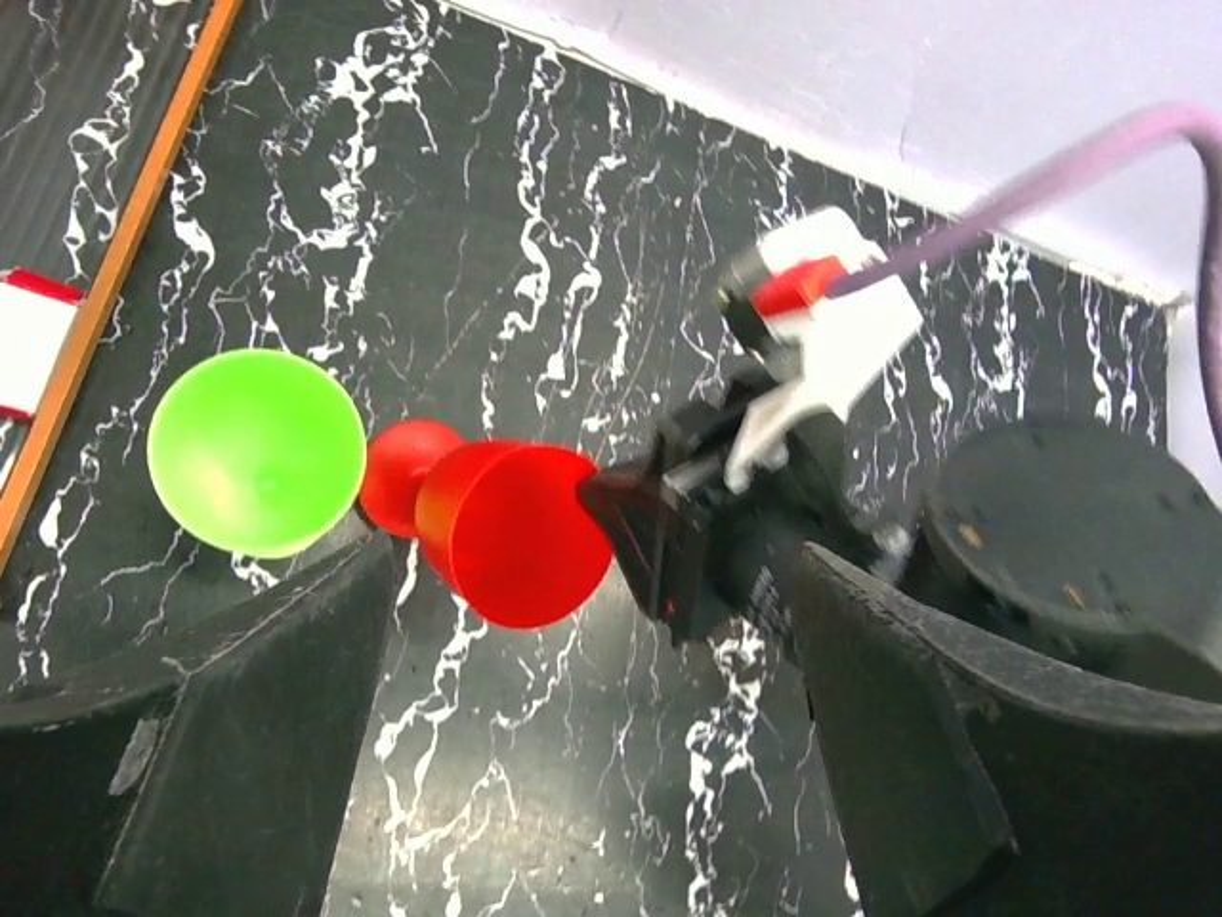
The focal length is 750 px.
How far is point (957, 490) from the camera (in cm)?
16.1
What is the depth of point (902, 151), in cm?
66.6
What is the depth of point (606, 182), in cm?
57.7
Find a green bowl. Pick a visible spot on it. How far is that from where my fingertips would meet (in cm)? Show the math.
Where the fingertips would meet: at (587, 559), depth ≈ 14.9 cm
Green bowl: at (256, 438), depth ≈ 33.1 cm
Ahead = object depth - fingertip depth = 33.1 - 14.9 = 18.2 cm
Right of the fingertips ≈ -14.9 cm
Down from the fingertips ≈ -3.0 cm
Distance = √(ahead² + right² + down²) = √(18.2² + (-14.9)² + (-3.0)²) = 23.7 cm
